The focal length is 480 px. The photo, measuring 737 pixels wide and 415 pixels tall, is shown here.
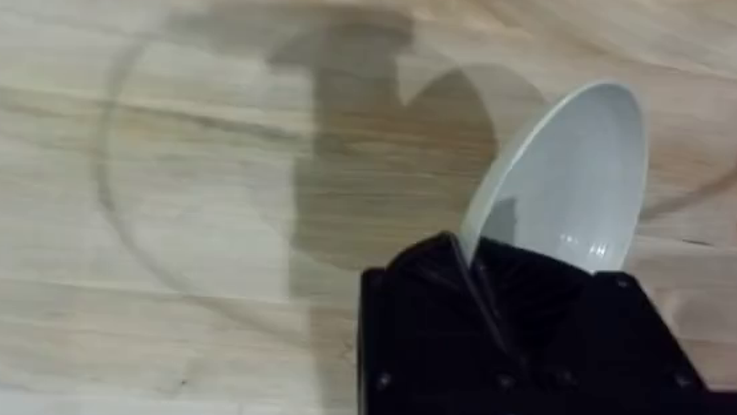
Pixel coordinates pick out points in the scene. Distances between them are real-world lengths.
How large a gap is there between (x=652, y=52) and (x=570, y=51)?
0.228ft

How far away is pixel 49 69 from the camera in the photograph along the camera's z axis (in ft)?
1.080

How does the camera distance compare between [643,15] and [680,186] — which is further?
[680,186]

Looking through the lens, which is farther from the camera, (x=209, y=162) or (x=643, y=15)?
(x=643, y=15)

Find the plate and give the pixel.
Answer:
(571, 177)

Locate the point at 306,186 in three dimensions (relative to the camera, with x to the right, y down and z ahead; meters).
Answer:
(-0.048, -0.016, 0.375)

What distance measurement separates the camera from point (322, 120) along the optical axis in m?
0.366

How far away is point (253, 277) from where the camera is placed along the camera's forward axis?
0.382 m

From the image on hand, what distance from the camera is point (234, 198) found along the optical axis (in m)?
0.368

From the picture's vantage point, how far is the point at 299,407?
411 millimetres

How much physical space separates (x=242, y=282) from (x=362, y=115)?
0.162m

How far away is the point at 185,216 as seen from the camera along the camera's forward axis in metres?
0.364

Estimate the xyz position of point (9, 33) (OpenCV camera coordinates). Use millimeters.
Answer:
(-242, -117, 321)

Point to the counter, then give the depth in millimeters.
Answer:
[127,136], 346 millimeters

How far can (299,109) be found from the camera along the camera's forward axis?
362mm

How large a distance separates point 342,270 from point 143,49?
219mm

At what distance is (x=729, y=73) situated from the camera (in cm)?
41.1

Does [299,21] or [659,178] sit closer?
[299,21]

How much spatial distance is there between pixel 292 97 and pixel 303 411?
263mm
